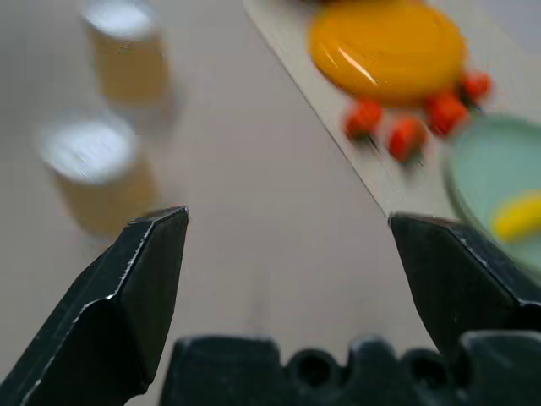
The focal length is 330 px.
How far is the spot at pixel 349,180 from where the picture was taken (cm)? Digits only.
32.4
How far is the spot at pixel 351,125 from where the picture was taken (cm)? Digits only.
33.1
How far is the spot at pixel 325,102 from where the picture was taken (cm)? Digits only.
37.3
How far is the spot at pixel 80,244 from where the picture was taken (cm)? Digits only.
24.3
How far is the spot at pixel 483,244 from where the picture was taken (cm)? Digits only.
6.9
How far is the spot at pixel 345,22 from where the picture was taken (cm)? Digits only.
40.7
